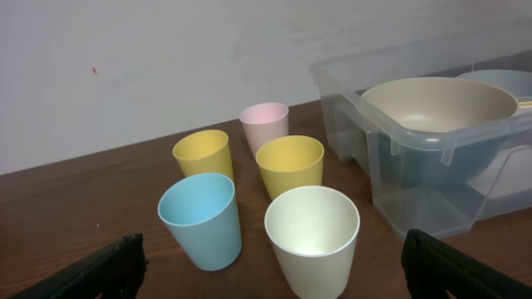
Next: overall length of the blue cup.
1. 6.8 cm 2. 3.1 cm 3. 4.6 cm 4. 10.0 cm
4
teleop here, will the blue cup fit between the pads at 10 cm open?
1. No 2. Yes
2
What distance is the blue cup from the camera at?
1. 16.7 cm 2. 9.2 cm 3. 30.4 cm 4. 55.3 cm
3
